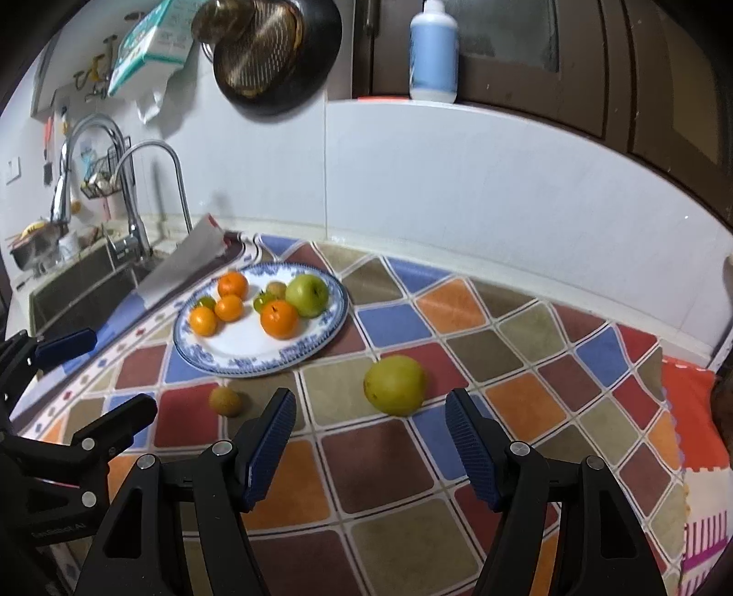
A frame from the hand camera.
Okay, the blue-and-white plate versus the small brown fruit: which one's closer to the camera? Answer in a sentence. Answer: That would be the small brown fruit.
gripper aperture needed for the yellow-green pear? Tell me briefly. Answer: Probably around 4.9 centimetres.
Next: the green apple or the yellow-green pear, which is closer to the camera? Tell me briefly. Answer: Should be the yellow-green pear.
